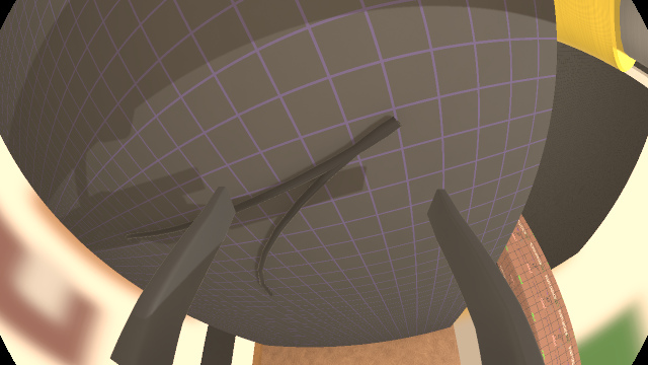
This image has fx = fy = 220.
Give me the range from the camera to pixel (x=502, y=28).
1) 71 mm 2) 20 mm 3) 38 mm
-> 1)
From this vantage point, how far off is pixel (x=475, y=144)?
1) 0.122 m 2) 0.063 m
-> 1)
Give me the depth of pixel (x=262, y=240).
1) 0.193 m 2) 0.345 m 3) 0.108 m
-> 1)
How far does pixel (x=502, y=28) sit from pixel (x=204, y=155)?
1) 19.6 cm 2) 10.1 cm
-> 1)
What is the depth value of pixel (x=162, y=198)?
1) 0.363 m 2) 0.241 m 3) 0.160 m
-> 3)
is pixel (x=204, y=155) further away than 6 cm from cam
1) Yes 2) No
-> 1)
